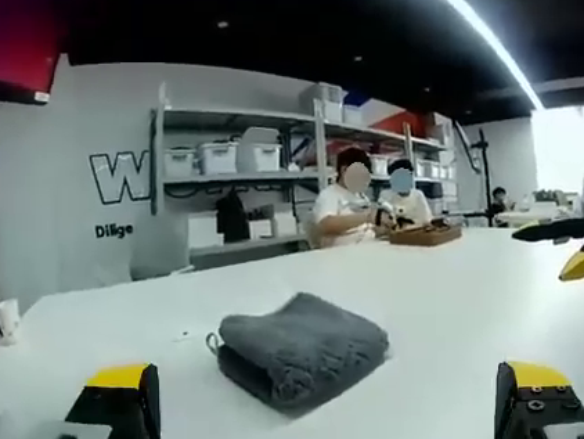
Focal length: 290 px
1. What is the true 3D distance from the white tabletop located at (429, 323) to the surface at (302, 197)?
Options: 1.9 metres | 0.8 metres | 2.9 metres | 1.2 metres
2.9 metres
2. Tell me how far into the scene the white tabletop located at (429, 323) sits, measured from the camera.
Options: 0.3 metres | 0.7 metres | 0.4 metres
0.4 metres
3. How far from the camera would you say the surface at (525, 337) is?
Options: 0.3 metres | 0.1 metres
0.3 metres
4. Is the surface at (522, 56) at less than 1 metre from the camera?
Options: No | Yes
No
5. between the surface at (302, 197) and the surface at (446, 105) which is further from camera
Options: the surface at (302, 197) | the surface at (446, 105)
the surface at (446, 105)
